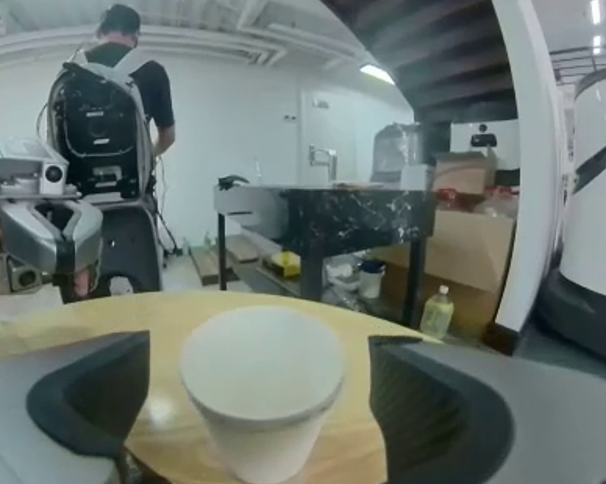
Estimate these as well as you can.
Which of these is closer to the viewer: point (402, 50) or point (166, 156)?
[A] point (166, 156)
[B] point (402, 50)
B
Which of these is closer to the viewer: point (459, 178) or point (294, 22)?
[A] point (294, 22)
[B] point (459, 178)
B
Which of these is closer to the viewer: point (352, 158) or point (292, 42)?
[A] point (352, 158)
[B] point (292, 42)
B
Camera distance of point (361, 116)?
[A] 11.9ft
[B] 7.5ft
A
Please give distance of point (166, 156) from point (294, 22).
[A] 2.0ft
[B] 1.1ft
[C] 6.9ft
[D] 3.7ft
C
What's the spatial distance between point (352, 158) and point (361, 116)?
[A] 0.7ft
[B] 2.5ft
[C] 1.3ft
B
